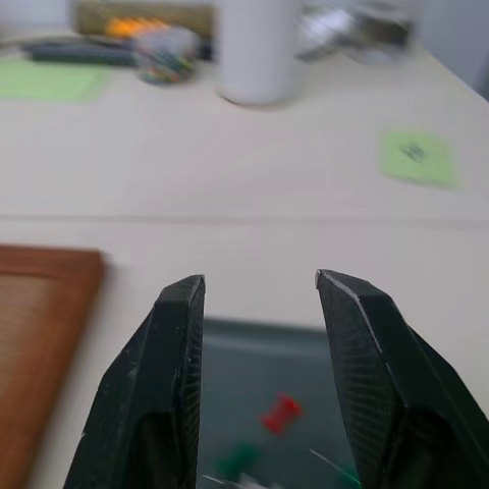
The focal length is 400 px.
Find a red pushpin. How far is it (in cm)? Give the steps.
Position in the image: (282, 413)
Edges: (266, 429), (295, 400)
Size in pixels = √((295 - 266)² + (429 - 400)²) = 41 px
Physical size ≈ 1.5 cm
Distance from the camera = focal length · physical size / size in pixels = 400 · 1.5 / 41 = 14.6 cm
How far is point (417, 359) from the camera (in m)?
0.064
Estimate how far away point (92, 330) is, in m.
0.177
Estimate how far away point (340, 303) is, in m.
0.084
